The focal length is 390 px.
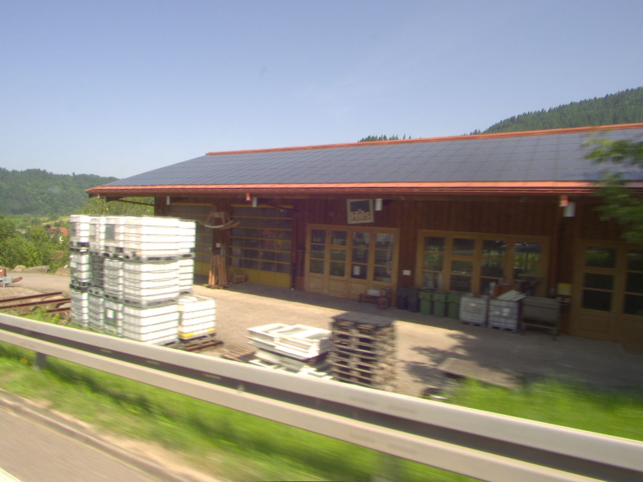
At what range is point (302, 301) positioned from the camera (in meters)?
19.0

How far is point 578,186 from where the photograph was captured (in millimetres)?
12106

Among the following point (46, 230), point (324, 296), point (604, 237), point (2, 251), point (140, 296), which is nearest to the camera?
point (140, 296)

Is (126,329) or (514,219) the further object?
(514,219)

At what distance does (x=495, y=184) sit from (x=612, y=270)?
5.83 meters

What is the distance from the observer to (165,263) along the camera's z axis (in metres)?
11.0

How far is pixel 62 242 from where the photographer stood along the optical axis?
45104mm

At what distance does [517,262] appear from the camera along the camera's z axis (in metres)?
16.5

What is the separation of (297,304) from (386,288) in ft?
13.9

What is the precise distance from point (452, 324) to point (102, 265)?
516 inches

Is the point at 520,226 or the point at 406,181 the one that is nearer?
the point at 406,181

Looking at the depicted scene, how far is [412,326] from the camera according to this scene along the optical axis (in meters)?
15.6

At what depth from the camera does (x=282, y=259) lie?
27.1m

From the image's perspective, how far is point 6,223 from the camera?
3398cm

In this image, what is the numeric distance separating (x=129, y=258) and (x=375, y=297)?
1204 cm

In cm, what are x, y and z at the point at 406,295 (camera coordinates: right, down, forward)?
(381, 238, 1794)

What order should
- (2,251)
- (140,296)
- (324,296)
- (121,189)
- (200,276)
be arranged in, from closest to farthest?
(140,296) → (324,296) → (121,189) → (200,276) → (2,251)

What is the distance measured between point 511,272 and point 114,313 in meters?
14.7

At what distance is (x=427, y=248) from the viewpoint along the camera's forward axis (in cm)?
1833

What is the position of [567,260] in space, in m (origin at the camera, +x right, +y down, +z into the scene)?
(9.38, 0.73, 15.64)

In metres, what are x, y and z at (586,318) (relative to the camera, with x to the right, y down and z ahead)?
(9.88, 2.81, 15.34)

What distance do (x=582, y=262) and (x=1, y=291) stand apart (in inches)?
995

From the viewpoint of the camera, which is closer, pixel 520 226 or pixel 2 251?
pixel 520 226
